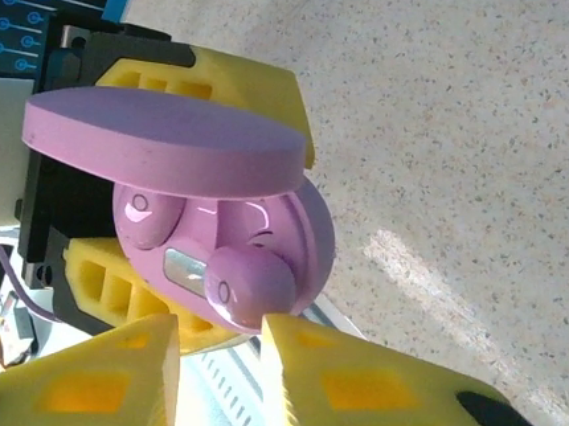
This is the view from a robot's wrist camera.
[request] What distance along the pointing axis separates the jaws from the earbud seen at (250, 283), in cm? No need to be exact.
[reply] 1 cm
